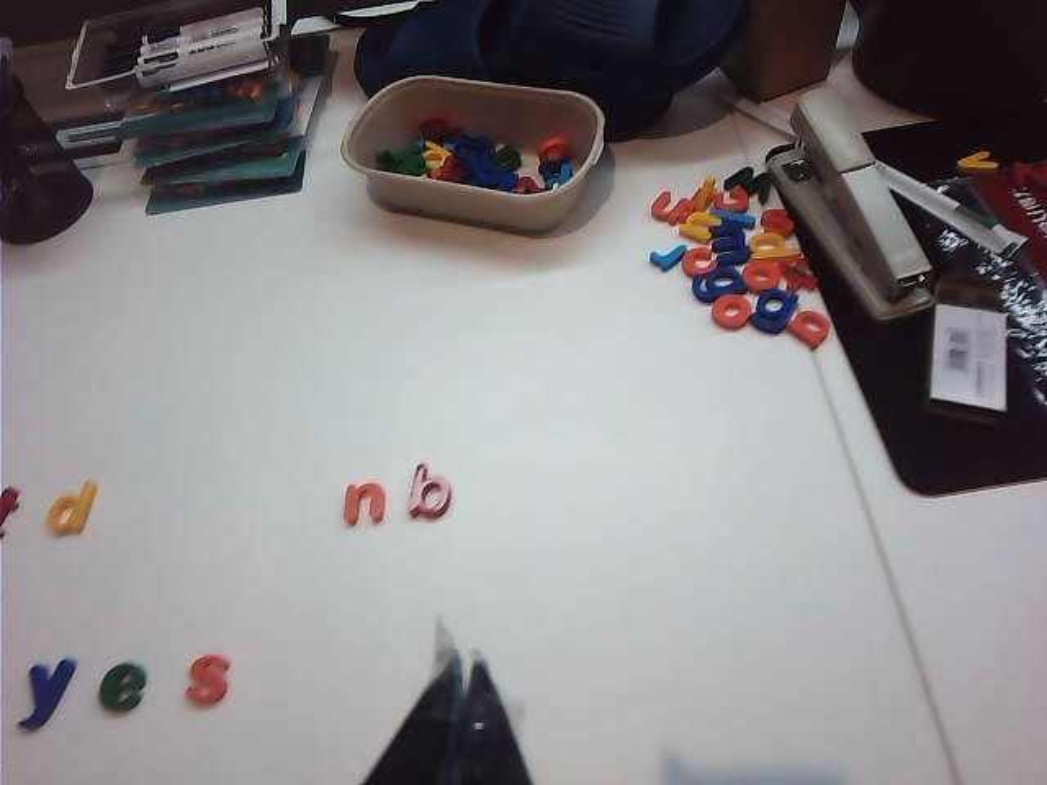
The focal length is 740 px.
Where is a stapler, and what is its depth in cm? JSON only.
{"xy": [826, 175], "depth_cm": 47.5}
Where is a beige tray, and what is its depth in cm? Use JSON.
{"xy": [514, 115], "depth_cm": 56.9}
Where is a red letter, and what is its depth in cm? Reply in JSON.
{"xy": [208, 669], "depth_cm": 38.9}
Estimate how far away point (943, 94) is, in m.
0.540
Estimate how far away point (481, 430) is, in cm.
45.1
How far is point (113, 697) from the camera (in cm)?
38.4
